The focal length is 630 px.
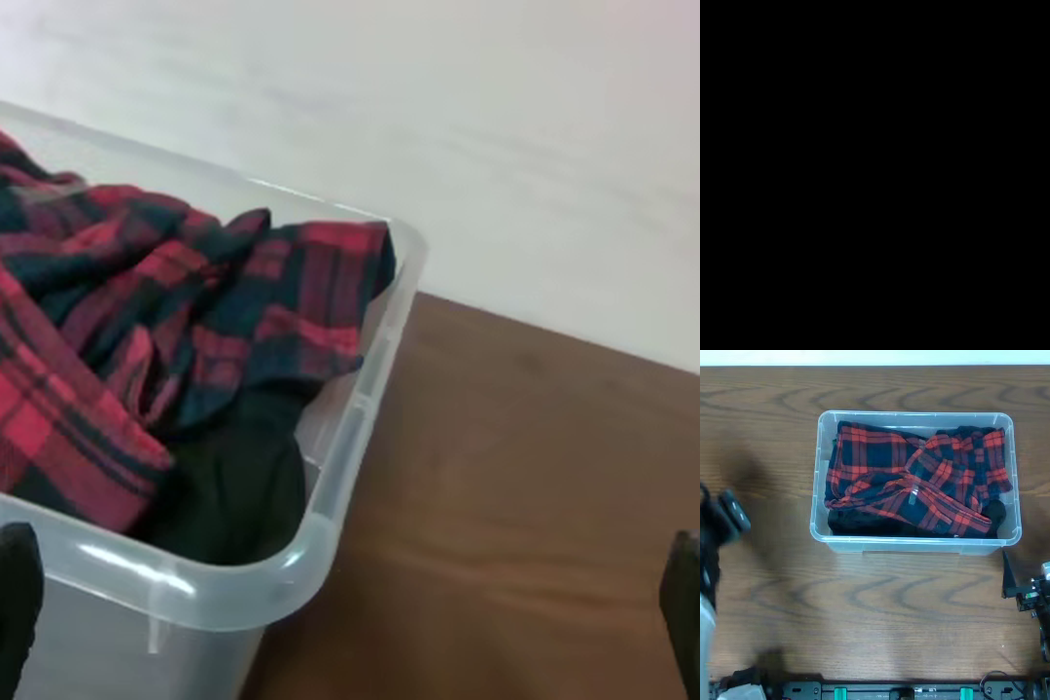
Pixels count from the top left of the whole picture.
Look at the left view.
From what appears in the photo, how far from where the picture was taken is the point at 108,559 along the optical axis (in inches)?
5.14

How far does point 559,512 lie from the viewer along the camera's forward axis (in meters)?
0.389

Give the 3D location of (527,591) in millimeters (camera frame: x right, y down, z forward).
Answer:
(93, 127, 330)

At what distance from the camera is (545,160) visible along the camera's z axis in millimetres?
552

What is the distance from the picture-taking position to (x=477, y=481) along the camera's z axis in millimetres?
397

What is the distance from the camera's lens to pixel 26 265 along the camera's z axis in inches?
8.93

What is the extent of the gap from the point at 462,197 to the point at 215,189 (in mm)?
280

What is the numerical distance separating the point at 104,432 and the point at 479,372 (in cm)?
37.5

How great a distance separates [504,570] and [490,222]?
346 millimetres

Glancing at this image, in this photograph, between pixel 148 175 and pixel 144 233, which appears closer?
pixel 144 233

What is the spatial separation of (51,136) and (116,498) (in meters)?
0.290

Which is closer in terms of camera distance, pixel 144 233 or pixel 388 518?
pixel 144 233

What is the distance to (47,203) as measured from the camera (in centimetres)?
29.0

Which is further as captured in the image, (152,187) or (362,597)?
(152,187)

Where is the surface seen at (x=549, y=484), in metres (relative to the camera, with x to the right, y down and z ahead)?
(0.129, 0.088, 0.410)

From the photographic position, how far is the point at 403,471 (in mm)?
389

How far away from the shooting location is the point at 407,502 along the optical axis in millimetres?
366
